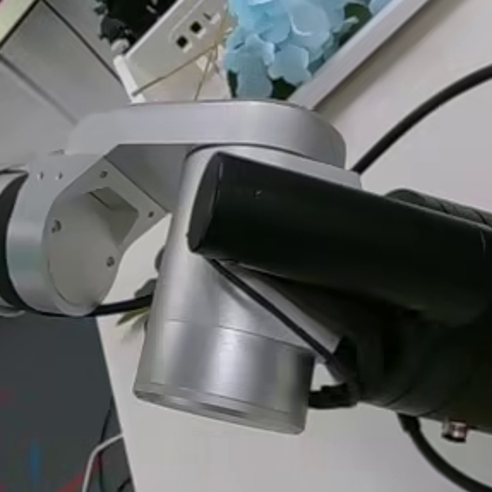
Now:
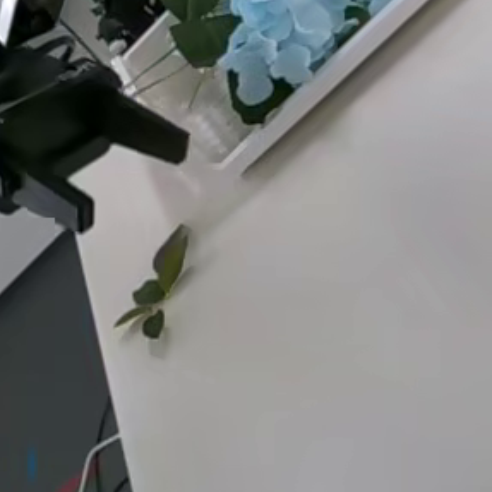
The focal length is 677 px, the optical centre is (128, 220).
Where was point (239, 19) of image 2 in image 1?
[236, 21]
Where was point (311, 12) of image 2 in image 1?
[308, 14]
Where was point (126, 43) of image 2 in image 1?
[128, 42]
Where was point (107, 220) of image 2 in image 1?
hidden
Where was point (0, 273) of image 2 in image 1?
hidden
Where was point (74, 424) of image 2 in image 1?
[77, 423]
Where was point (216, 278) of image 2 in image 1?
hidden
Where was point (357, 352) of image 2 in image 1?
hidden
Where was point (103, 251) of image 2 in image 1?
hidden
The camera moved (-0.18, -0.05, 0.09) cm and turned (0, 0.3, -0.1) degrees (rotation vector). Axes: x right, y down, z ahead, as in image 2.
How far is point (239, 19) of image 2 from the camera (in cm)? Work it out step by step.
In image 1: (236, 21)
Lens distortion: small
Without the rotation = (236, 21) rotated by (0, -0.3, 0.1) degrees = (233, 21)
Shift in x = 233 - 239 = -6 px, too small to triangulate
Estimated depth ≈ 64.3 cm
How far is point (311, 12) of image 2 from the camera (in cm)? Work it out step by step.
In image 1: (308, 14)
Lens distortion: small
Without the rotation = (308, 14) rotated by (0, -0.3, 0.1) degrees = (305, 15)
Shift in x = 305 - 311 = -6 px, too small to triangulate
Estimated depth ≈ 63.0 cm
